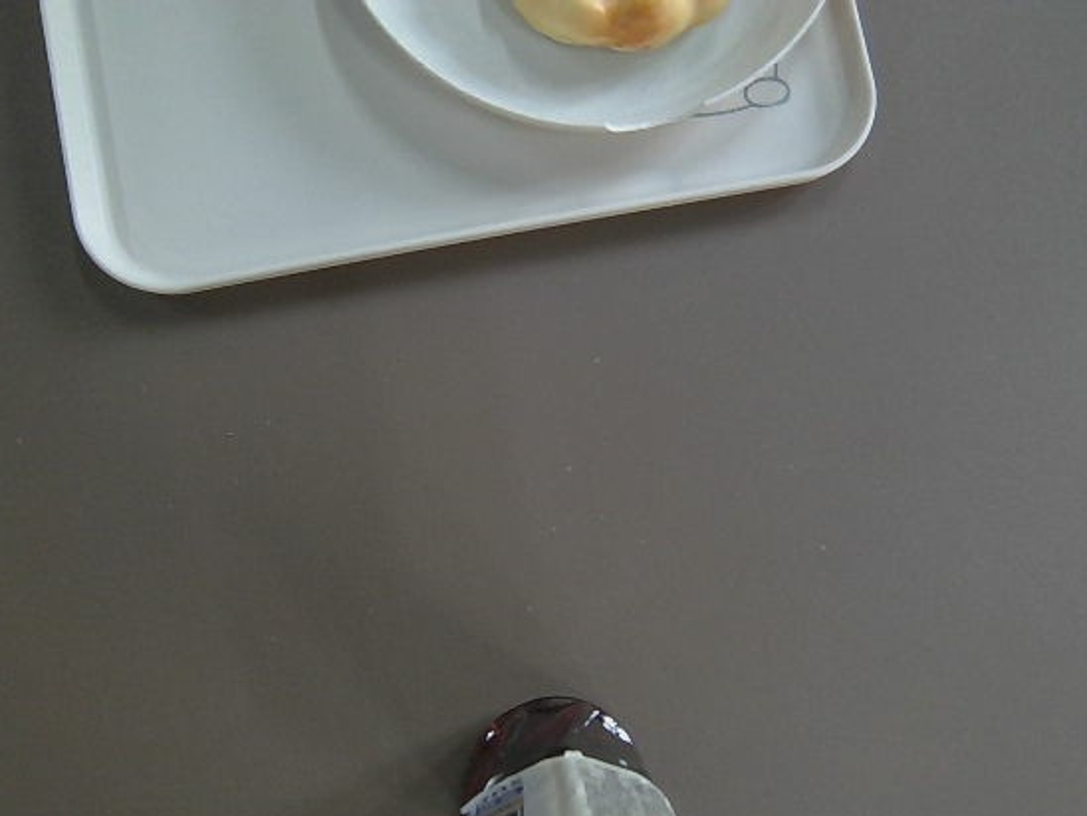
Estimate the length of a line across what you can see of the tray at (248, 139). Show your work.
True size ≈ 30.3 cm
Edges: (62, 146), (857, 146)
Apparent size = 857 - 62 = 795 px
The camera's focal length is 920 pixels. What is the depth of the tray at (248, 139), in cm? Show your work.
Distance from the camera = focal length × true size / apparent size = 920 × 30.3 / 795 = 35.1 cm
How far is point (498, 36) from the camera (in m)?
0.359
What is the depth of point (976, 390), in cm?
36.4
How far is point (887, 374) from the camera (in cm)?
36.2
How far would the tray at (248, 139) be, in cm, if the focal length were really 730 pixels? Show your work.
Distance from the camera = focal length × true size / apparent size = 730 × 30.3 / 795 = 27.8 cm
